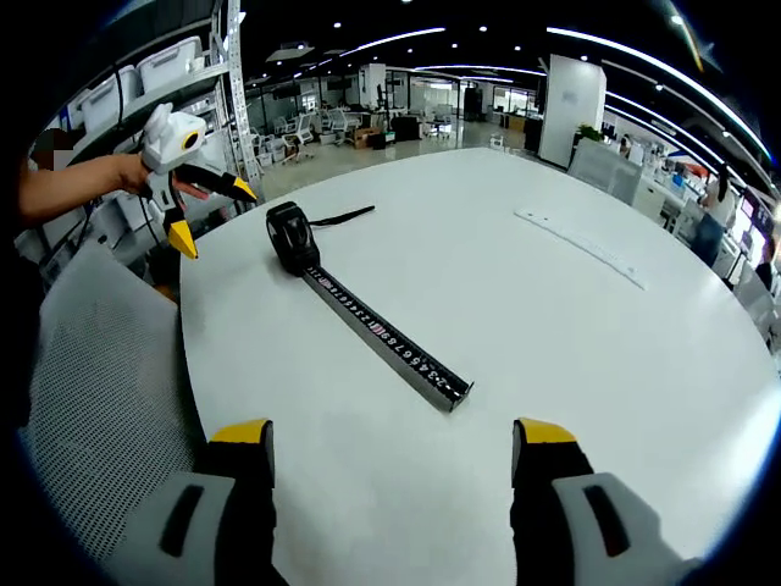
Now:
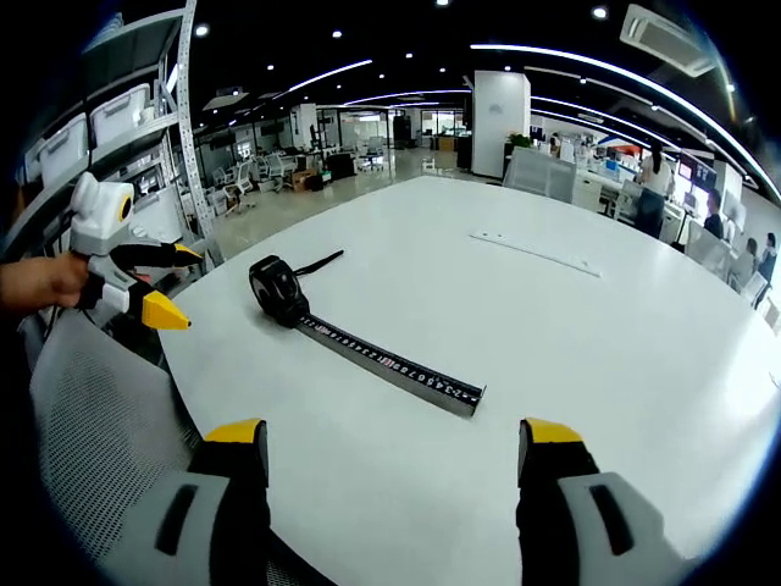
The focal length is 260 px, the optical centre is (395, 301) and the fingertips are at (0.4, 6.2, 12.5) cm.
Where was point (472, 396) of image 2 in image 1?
[456, 390]
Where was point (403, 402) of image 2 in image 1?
[382, 376]
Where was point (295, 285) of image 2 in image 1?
[307, 233]
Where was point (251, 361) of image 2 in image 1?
[252, 304]
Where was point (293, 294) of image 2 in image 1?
[303, 243]
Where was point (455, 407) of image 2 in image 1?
[435, 397]
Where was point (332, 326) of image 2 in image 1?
[336, 281]
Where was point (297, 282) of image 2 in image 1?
[310, 231]
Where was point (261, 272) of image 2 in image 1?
[275, 217]
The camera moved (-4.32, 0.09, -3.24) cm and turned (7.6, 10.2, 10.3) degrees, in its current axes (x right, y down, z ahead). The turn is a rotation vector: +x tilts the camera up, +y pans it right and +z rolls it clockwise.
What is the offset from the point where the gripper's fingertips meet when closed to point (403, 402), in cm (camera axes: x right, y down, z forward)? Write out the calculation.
Same point in image 1: (382, 376)
Lens distortion: small
Corrected for the turn = (382, 376) rotated by (-7.6, -10.2, -10.3) degrees = (351, 423)
Shift in x = 351 - 403 = -52 px
Pixels from centre = 351 - 395 = -44 px
Depth = (focal length * move right - pixels from centre * move ahead) / shift = (260 * (-4.32) - (-44) * (-3.24)) / (-52) = (-1123.2 - 142.56) / (-52) = -1265.76 / (-52) = 24.3 cm
Right of the camera: about 0.8 cm
Down from the camera: about 9.9 cm
From the fingertips = (right, down, depth) - fingertips = (0.8, 9.9, 24.3) - (0.4, 6.2, 12.5) = (0.4, 3.7, 11.8) cm
Between the fingers? no
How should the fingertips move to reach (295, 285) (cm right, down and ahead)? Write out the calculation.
Same point in image 1: (307, 233)
Lens distortion: small
Corrected for the turn = (307, 233) rotated by (-7.6, -10.2, -10.3) degrees = (246, 287)
Shift in x = 246 - 295 = -49 px
Pixels from centre = 246 - 395 = -149 px
Depth = (focal length * move right - pixels from centre * move ahead) / shift = (260 * (-4.32) - (-149) * (-3.24)) / (-49) = (-1123.2 - 482.76) / (-49) = -1605.96 / (-49) = 32.8 cm
Right of the camera: about -13.2 cm
Down from the camera: about -2.3 cm
From the fingertips = (right, down, depth) - fingertips = (-13.2, -2.3, 32.8) - (0.4, 6.2, 12.5) = (-13.6, -8.5, 20.3) cm
Between the fingers? no
